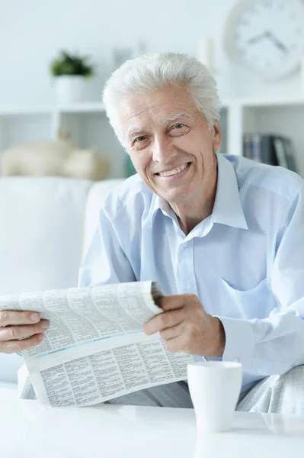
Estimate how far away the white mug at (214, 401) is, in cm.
99.6
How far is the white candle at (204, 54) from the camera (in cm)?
295.3
